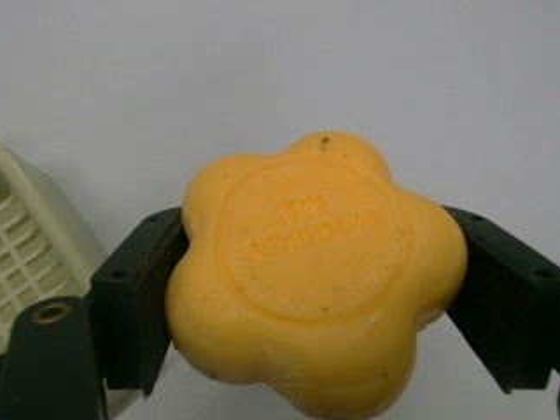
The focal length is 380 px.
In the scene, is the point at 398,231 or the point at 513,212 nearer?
the point at 398,231

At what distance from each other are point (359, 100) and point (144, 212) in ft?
0.411

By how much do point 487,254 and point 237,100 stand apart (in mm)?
158

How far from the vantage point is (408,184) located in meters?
0.187

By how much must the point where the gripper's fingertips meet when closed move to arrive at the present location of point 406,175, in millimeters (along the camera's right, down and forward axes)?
(56, -24, 74)

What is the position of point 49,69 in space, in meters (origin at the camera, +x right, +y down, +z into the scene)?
(-0.131, -0.080, 0.211)

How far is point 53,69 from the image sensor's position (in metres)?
0.211

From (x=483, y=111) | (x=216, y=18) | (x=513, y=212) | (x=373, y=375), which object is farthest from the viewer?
(x=216, y=18)

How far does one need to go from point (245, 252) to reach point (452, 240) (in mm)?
39

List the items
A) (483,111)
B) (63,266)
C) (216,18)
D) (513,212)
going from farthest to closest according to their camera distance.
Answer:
(216,18) → (483,111) → (513,212) → (63,266)

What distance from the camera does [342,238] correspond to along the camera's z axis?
0.068 meters

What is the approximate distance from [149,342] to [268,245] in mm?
29

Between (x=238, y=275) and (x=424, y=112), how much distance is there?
0.171 meters

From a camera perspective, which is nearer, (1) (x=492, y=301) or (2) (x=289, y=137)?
(1) (x=492, y=301)

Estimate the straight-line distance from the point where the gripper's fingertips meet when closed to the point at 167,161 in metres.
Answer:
0.104

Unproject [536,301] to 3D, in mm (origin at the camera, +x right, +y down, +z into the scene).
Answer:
(44, 16, 66)

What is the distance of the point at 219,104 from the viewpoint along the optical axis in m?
0.203

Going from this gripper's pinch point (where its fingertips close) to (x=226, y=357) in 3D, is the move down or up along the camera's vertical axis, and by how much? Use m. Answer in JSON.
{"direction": "down", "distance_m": 0.018}

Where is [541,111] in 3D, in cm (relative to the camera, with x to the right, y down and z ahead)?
(13.9, -5.2, 20.4)

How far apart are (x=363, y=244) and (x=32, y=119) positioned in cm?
20.4

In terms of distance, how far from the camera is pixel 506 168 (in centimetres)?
19.0

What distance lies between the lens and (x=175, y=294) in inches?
2.73

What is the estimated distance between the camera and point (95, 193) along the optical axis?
183 mm

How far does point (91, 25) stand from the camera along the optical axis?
224 mm

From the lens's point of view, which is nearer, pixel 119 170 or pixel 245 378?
pixel 245 378

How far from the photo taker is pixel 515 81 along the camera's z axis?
0.692 ft

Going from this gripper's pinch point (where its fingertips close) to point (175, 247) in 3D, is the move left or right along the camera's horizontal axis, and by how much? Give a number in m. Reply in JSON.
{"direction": "left", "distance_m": 0.029}
